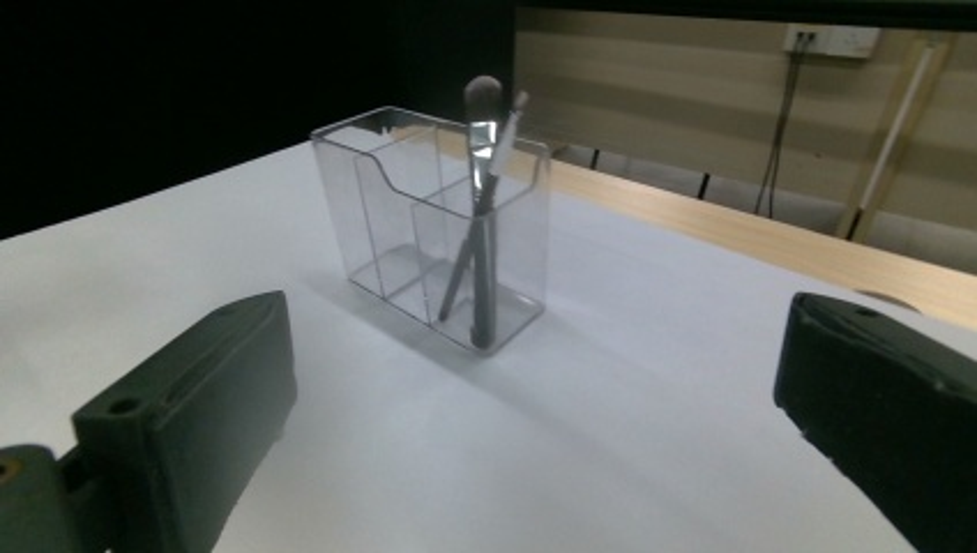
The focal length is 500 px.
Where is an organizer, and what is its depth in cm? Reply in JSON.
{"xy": [395, 250], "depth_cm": 27.2}
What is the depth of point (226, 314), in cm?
7.8
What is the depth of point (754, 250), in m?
0.38
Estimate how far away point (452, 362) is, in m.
0.27
